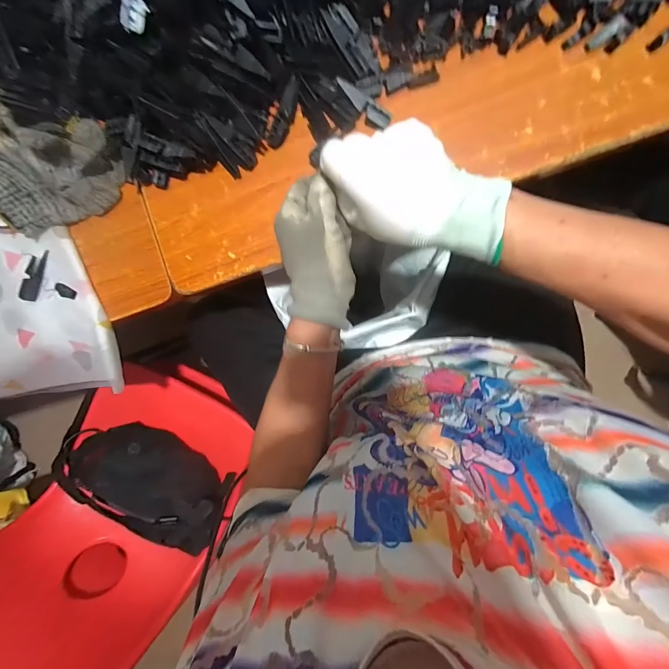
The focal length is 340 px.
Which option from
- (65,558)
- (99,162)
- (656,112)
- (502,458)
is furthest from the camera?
(65,558)

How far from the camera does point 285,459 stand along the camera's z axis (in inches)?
13.27

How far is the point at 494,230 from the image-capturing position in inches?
9.39

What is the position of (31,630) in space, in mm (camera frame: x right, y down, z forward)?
(-436, 425, 489)

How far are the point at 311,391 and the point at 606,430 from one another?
221 millimetres

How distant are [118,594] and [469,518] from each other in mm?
682

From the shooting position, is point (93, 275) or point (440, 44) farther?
point (93, 275)

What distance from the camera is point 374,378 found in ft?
1.373

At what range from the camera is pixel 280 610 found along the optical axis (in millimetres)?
204

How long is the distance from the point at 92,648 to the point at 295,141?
0.773m

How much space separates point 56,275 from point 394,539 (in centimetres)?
48.0

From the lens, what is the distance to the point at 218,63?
12.96 inches

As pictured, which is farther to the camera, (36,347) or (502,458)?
(36,347)

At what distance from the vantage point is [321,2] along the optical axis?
320 mm

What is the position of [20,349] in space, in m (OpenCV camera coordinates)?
(-0.398, 0.019, 0.431)

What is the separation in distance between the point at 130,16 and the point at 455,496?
0.470 m

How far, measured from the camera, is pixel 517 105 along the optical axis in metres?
0.347

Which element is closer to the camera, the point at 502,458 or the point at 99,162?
the point at 502,458

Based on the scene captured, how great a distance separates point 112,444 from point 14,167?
17.54 inches

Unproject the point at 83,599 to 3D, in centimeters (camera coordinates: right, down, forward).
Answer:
(-40.9, 43.3, 55.4)

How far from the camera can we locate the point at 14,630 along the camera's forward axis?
475mm

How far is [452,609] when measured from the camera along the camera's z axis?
176mm

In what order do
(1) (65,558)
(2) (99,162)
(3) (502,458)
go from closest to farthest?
(3) (502,458) → (2) (99,162) → (1) (65,558)
